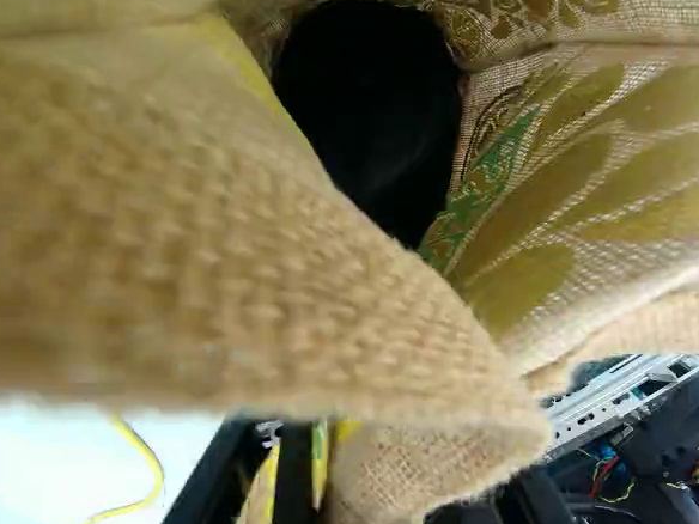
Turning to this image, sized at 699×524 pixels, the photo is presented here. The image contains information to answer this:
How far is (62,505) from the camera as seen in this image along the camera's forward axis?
0.54m

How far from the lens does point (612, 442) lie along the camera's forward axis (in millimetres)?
331

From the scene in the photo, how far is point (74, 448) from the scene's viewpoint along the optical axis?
1.528 ft

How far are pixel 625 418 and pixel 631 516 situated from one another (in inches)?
4.65

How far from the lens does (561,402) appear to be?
37.1 cm

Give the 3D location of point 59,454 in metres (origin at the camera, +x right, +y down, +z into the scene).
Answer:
(-0.494, 0.327, 0.472)

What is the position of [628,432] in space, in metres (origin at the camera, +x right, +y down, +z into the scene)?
(0.356, 0.217, 0.322)

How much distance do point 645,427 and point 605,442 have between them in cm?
5.0

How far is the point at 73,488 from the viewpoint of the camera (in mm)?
513

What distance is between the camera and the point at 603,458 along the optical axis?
13.08 inches

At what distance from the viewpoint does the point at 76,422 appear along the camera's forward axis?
1.455 feet

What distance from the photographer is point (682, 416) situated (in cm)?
29.4

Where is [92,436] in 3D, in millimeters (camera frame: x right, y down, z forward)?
(-414, 281, 454)

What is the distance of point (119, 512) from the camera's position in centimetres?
54.2
